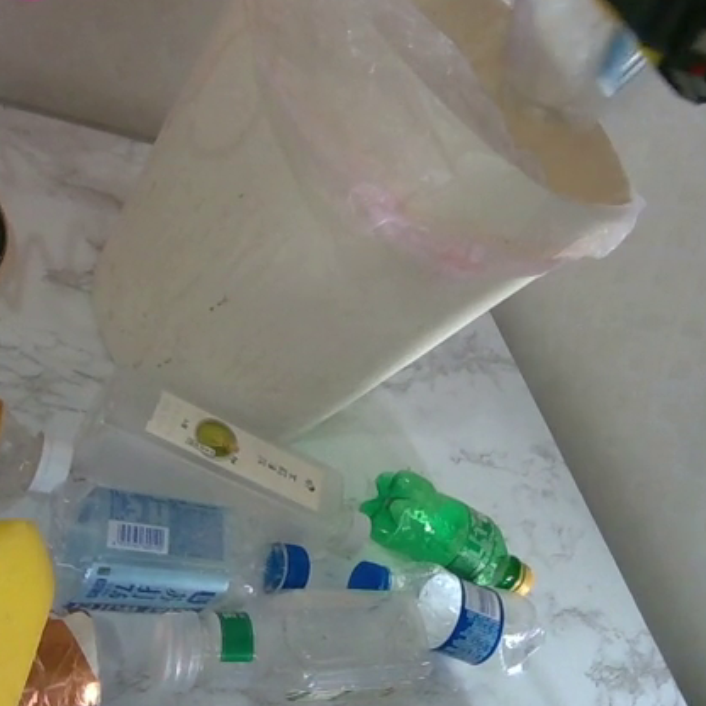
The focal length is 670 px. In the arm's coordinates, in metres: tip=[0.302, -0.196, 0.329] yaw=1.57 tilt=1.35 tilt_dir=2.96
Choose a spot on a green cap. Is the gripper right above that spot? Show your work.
Green cap: at (236, 637)
Where the gripper would land: below the image
Error right in the image ~ 0.114 m
Error up in the image ~ 0.094 m
Image right, in the arm's axes = (cos(yaw), sin(yaw)) = (cos(1.57), sin(1.57)) = (0.001, 1.000)
Image up, in the arm's axes = (-sin(yaw), cos(yaw)) = (-1.000, 0.001)
Move = error right * image right + error up * image up = 0.114 * (0.001, 1.000) + 0.094 * (-1.000, 0.001) = (-0.094, 0.114) m
Target = tip + move = (0.302, -0.196) + (-0.094, 0.114) = (0.208, -0.082) m
Length of the move = sqrt((-0.094)**2 + 0.114**2) = 0.148 m
Lined up (within 0.02 m)? 0.148 >= 0.02, so no
